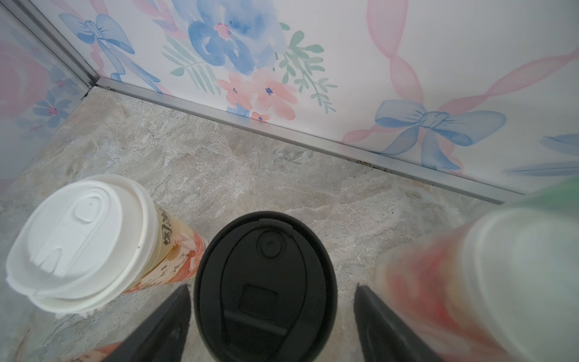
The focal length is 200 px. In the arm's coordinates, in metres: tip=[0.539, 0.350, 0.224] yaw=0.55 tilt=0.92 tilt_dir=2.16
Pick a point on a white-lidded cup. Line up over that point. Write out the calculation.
White-lidded cup: pixel (82, 245)
Going straight down, the gripper lands at: (279, 295)
Error right in the picture ≈ -0.126 m
Error up in the picture ≈ 0.024 m
Picture right, in the arm's axes = (cos(yaw), sin(yaw)) = (cos(0.55), sin(0.55)) = (0.853, 0.523)
Picture up, in the arm's axes = (-sin(yaw), cos(yaw)) = (-0.523, 0.853)
Move = error right · picture right + error up · picture up = -0.126 · (0.853, 0.523) + 0.024 · (-0.523, 0.853) = (-0.120, -0.045) m
New position = tip + move = (0.539, 0.350) + (-0.120, -0.045) = (0.419, 0.305) m
Distance to move = √((-0.120)² + (-0.045)²) = 0.128 m
Already lined up (within 0.02 m)? 0.128 ≥ 0.02, so no
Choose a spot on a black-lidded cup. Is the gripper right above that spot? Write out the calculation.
Black-lidded cup: pixel (266, 251)
Going straight down, the gripper lands at: (279, 295)
Error right in the picture ≈ -0.007 m
Error up in the picture ≈ 0.021 m
Picture right, in the arm's axes = (cos(yaw), sin(yaw)) = (cos(0.55), sin(0.55)) = (0.853, 0.523)
Picture up, in the arm's axes = (-sin(yaw), cos(yaw)) = (-0.523, 0.853)
Move = error right · picture right + error up · picture up = -0.007 · (0.853, 0.523) + 0.021 · (-0.523, 0.853) = (-0.017, 0.014) m
New position = tip + move = (0.539, 0.350) + (-0.017, 0.014) = (0.522, 0.364) m
Distance to move = √((-0.017)² + 0.014²) = 0.022 m
Lined up (within 0.02 m)? 0.022 ≥ 0.02, so no
